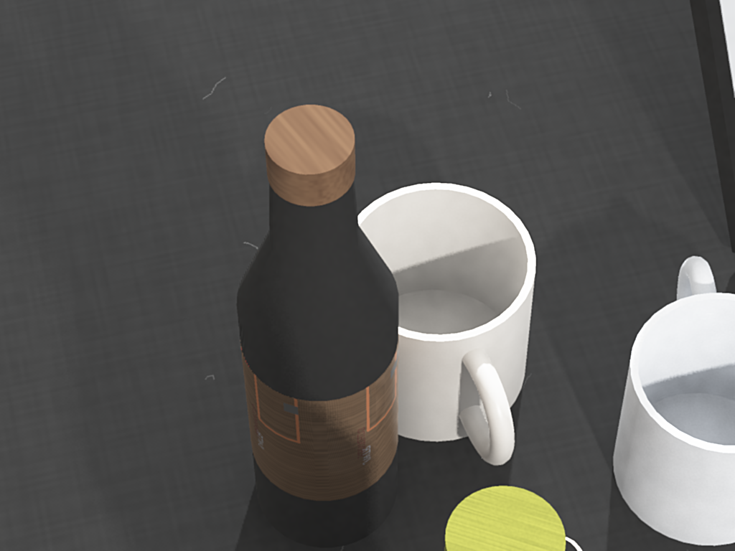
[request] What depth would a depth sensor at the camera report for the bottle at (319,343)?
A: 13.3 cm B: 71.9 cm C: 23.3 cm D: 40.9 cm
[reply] B
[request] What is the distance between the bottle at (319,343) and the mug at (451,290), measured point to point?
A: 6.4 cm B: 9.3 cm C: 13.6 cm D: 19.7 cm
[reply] D
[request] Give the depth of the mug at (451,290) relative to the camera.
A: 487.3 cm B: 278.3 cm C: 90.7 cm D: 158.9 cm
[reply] C
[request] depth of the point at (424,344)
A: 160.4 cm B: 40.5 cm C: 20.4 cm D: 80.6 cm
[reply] D
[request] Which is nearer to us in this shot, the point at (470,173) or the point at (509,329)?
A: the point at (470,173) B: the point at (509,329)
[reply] B
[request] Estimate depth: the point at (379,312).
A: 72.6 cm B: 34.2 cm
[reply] A
